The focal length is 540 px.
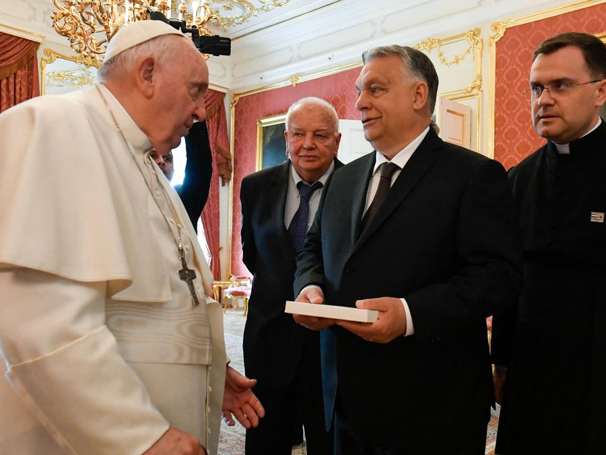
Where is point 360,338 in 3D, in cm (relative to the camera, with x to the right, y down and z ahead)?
(16, 32, 154)

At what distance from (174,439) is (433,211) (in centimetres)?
90

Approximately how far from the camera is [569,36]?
171 centimetres

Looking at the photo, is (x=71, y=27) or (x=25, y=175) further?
(x=71, y=27)

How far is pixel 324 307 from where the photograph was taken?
1.31m

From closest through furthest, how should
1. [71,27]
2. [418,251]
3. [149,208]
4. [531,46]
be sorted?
[149,208] → [418,251] → [71,27] → [531,46]

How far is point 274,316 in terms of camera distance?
230 cm

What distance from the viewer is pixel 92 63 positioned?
18.4 feet

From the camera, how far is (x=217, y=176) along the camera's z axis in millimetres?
10513

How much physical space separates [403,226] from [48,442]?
100 centimetres

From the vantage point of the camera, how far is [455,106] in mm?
6844

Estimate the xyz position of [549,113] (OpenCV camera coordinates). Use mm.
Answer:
(789, -365, 1725)

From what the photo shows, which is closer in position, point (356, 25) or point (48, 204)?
point (48, 204)

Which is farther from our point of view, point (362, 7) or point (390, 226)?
point (362, 7)

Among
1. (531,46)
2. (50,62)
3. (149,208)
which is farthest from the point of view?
(50,62)

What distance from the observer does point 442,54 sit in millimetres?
7333

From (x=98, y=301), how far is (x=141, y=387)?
0.18 metres

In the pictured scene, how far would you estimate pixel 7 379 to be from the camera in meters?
1.01

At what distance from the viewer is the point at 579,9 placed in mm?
6098

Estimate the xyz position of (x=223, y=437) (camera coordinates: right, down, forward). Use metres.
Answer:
(-0.54, 1.42, 3.69)

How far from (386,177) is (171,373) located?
0.86 m

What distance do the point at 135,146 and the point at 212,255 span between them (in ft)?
30.5

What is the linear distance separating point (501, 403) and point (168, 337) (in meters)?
1.19
